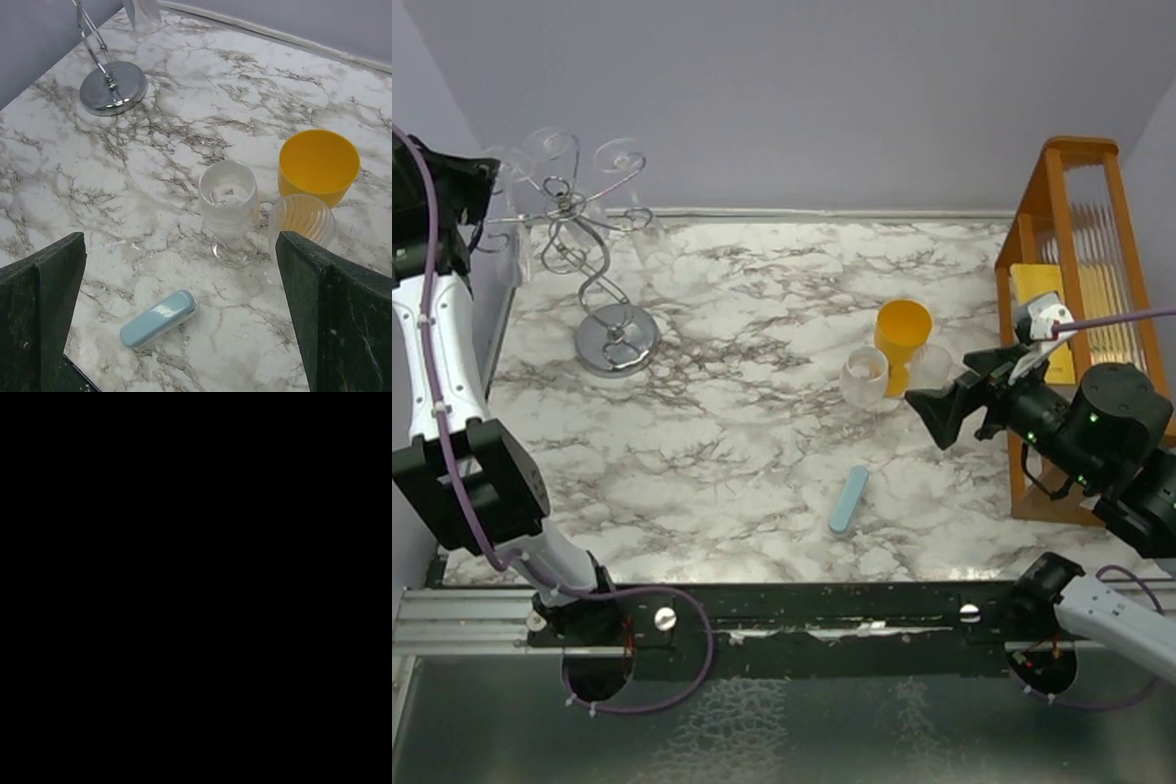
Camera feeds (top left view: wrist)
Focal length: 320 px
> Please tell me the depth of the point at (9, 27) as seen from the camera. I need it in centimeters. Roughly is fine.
70 centimeters.
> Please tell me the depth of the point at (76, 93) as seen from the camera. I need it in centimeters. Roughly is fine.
71 centimeters.
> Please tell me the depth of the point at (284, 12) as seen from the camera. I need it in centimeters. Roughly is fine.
68 centimeters.
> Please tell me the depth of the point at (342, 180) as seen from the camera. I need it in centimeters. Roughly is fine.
35 centimeters.
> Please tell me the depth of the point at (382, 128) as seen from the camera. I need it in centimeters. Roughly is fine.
54 centimeters.
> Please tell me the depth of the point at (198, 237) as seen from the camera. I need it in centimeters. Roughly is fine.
50 centimeters.
